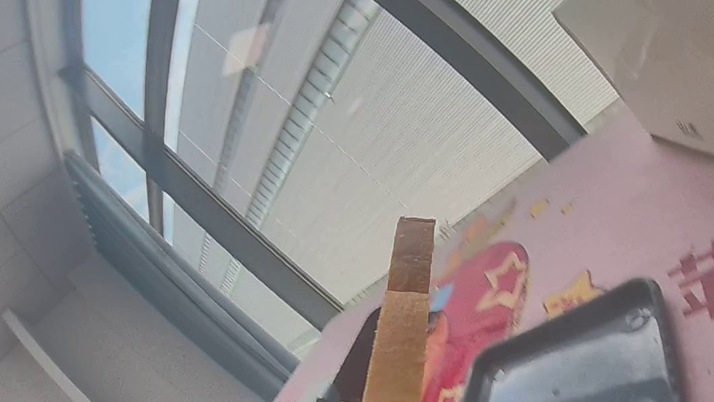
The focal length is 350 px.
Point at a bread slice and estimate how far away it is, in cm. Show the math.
Location: (398, 340)
Endpoints: (373, 344), (425, 349)
Size in the image = √((425 - 373)² + (349 - 344)²) = 52 px
Real size ≈ 1.3 cm
Distance from the camera = focal length × real size / size in the image = 350 × 1.3 / 52 = 8.8 cm
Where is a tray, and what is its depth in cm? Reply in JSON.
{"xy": [578, 378], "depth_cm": 18.8}
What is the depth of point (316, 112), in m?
1.082
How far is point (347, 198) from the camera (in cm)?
127.4
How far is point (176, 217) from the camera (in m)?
2.175
